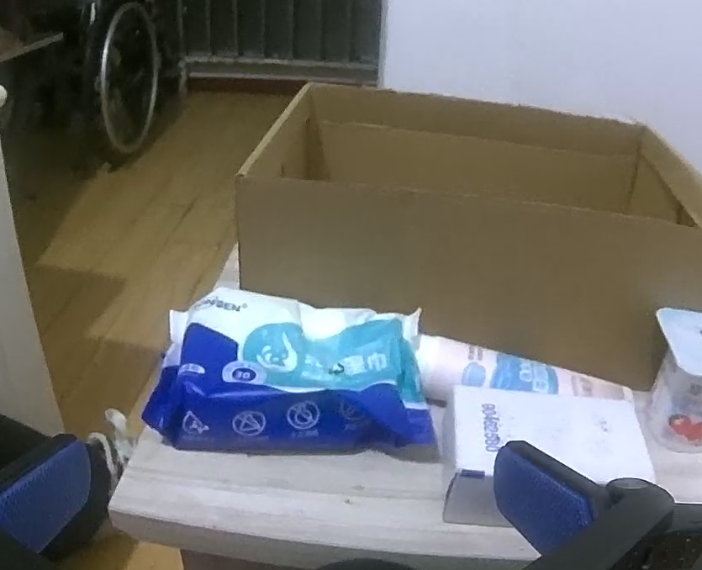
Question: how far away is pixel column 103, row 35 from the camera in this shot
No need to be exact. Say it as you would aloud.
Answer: One hundred fifty-eight centimetres.

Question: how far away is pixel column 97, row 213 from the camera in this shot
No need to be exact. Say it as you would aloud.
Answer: One hundred sixty-one centimetres.

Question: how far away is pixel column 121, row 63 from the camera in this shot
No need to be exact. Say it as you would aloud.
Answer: One hundred seventy-three centimetres.

